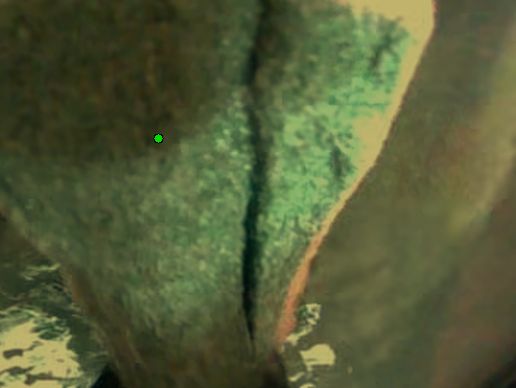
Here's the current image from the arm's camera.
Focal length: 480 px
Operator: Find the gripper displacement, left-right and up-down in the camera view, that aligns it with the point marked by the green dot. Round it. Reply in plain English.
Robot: For the TCP to aim directly at the point marked by the green dot, the required in-plane correction is 0.00 m to the left and 0.05 m up.
